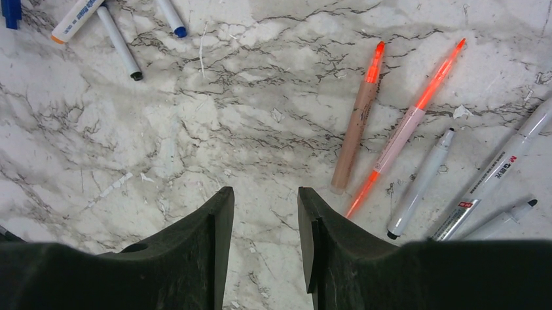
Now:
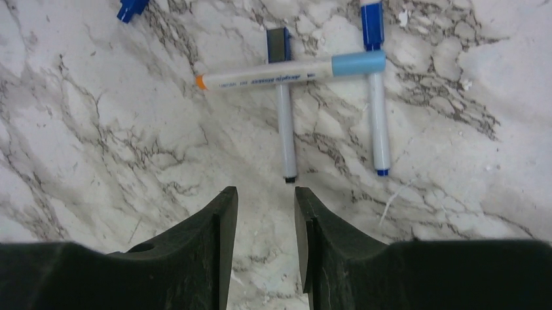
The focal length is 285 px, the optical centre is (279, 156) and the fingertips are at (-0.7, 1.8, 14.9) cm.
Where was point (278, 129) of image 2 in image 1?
[115, 45]
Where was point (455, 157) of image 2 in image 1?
out of view
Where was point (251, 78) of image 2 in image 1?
[75, 14]
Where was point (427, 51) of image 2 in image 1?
out of view
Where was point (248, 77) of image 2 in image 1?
[73, 15]
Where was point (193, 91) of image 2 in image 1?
[67, 53]
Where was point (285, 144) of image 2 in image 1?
[121, 51]
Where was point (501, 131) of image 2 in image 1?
out of view
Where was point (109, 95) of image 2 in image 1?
[30, 89]
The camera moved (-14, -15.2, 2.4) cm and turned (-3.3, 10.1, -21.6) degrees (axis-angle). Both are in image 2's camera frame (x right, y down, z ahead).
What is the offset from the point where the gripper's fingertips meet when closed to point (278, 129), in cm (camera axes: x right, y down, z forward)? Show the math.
Match in image 1: (115, 45)
Lens distortion: small
With the camera's turn undone = (115, 45) rotated by (3.3, -10.1, 21.6) degrees = (101, -60)
Shift in y = -60 - 129 = -189 px
Pixels from centre = -60 - 156 = -216 px
Depth = (focal length × move down - pixels from centre × move ahead) / shift = (285 × (-15.2) - (-216) × 2.4) / (-189) = (-4332 - (-518.4)) / (-189) = -3813.6 / (-189) = 20.2 cm
Right of the camera = (x - centre x) × depth / focal length = (278 - 279) × 20.2 / 285 = -0.1 cm
Down from the camera = (y - centre y) × depth / focal length = (129 - 156) × 20.2 / 285 = -1.9 cm
Offset = (right, down, depth) - fingertips = (-0.1, -1.9, 20.2) - (-0.7, 1.8, 14.9) = (0.6, -3.7, 5.3) cm
Between the fingers? no
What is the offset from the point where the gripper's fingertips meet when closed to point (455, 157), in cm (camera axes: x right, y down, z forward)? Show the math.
Match in image 1: out of view, so can't triangulate
Depth ≈ 17.6 cm
Right of the camera = (x - centre x) × depth / focal length = (455 - 279) × 17.6 / 285 = 10.9 cm
Down from the camera = (y - centre y) × depth / focal length = (157 - 156) × 17.6 / 285 = 0.1 cm
Offset = (right, down, depth) - fingertips = (10.9, 0.1, 17.6) - (-0.7, 1.8, 14.9) = (11.6, -1.7, 2.7) cm
Between the fingers? no
